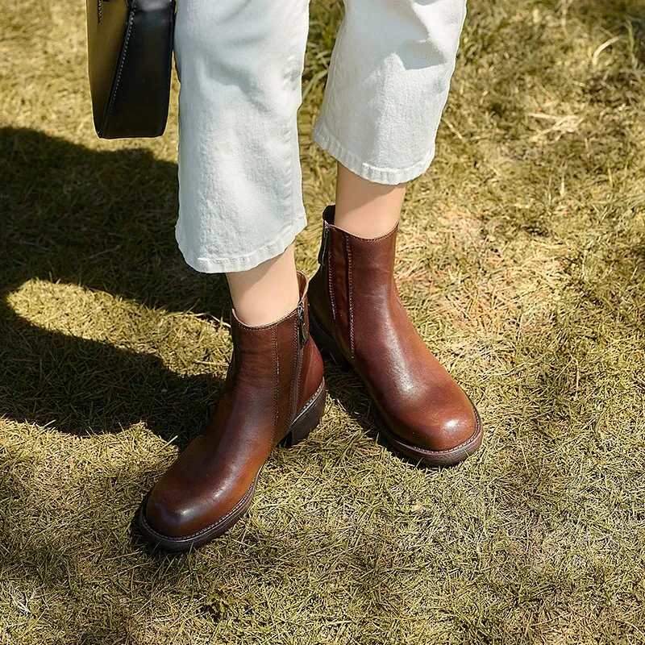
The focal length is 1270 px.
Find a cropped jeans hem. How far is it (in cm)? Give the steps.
Location: (239, 260)
Edges: (186, 261), (304, 227)
Size in pixels = √((304 - 186)² + (261 - 227)²) = 123 px
Real size ≈ 12.0 cm
Distance = focal length × real size / size in pixels = 1270 × 12.0 / 123 = 123.9 cm
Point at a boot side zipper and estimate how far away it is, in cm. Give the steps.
Location: (299, 355)
Edges: (293, 422), (302, 302)
Size in pixels = √((302 - 293)² + (422 - 302)²) = 120 px
Real size ≈ 13.0 cm
Distance = focal length × real size / size in pixels = 1270 × 13.0 / 120 = 137.6 cm
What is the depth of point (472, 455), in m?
1.474
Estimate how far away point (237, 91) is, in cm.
117.3
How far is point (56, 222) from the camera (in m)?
1.764
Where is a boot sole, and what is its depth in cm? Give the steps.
Location: (247, 499)
Edges: (164, 549), (326, 393)
Size in pixels = √((326 - 164)² + (549 - 393)²) = 225 px
Real size ≈ 24.7 cm
Distance = focal length × real size / size in pixels = 1270 × 24.7 / 225 = 139.4 cm
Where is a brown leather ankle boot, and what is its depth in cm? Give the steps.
Location: (240, 431)
Edges: (168, 547), (305, 276)
Size in pixels = √((305 - 168)² + (547 - 276)²) = 304 px
Real size ≈ 33.1 cm
Distance = focal length × real size / size in pixels = 1270 × 33.1 / 304 = 138.3 cm
